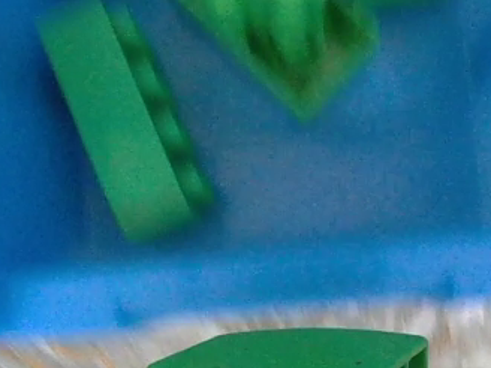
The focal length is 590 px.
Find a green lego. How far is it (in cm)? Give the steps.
Location: (135, 139)
Edge pixels: (76, 3), (173, 227)
Apparent size = √((173 − 76)² + (227 − 3)²) = 244 px
True size ≈ 6.7 cm
Distance from the camera = focal length × true size ÷ apparent size = 590 × 6.7 ÷ 244 = 16.2 cm
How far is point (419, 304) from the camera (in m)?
0.183
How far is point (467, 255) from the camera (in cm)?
12.8
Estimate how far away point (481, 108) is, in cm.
17.6
